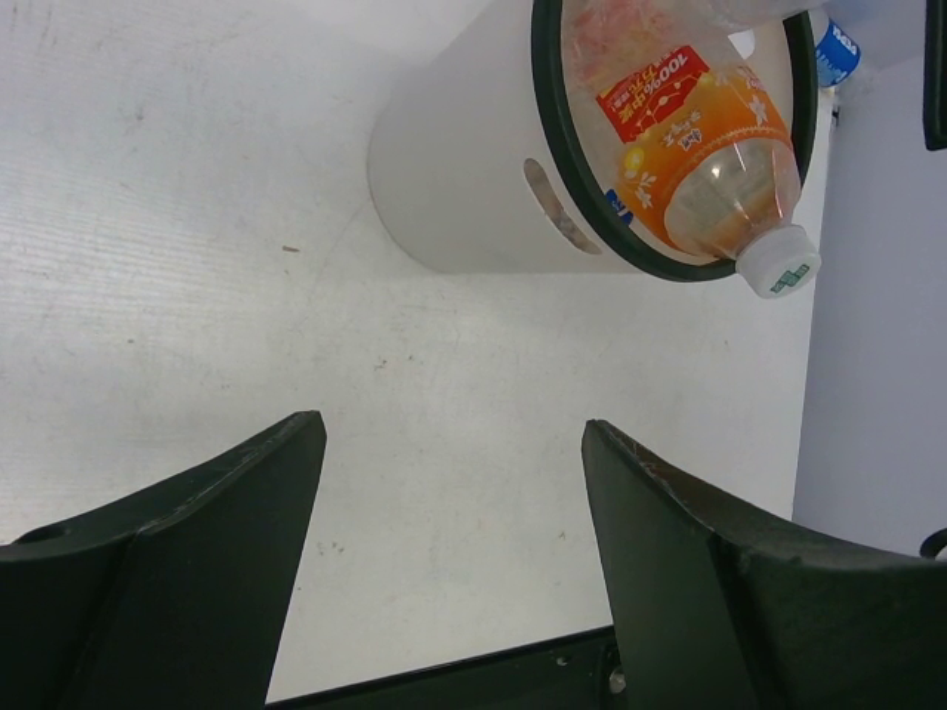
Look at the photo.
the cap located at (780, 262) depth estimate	9.5in.
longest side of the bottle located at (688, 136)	4.4in.
